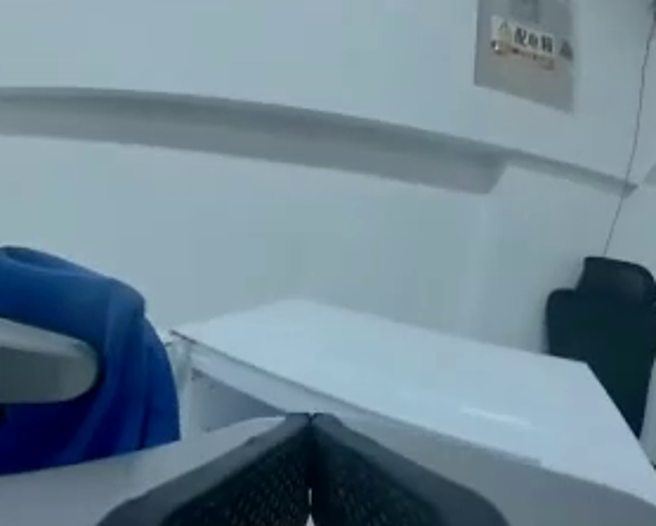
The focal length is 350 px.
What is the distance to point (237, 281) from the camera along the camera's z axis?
4.114 ft

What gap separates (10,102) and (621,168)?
8.241 feet

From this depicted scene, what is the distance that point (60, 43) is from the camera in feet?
2.969

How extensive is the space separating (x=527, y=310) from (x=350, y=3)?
1329 millimetres

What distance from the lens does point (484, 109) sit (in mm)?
1125

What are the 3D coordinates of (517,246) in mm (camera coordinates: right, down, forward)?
(744, -58, 1308)

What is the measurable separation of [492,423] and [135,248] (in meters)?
1.251

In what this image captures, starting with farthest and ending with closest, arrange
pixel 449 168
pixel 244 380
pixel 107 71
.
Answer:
pixel 449 168 → pixel 107 71 → pixel 244 380

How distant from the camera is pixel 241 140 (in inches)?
46.14

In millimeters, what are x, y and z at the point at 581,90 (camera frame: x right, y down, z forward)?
(1025, -672, 1168)

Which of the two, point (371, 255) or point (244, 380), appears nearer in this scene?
point (244, 380)

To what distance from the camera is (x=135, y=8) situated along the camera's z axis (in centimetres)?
92.3

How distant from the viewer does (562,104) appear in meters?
1.183

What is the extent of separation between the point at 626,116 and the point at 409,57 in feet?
3.349

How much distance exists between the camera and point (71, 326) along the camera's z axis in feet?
0.405

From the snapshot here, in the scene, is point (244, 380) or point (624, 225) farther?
point (624, 225)

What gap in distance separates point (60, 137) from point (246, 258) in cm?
85.7

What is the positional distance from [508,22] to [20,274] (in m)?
1.589

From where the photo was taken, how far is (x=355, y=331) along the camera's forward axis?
1.608 ft

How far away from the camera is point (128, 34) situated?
937mm

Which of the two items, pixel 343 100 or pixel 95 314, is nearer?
pixel 95 314

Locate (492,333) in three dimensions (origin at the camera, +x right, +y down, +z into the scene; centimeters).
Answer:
(65.9, 28.9, 136.4)

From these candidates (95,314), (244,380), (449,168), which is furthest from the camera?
(449,168)
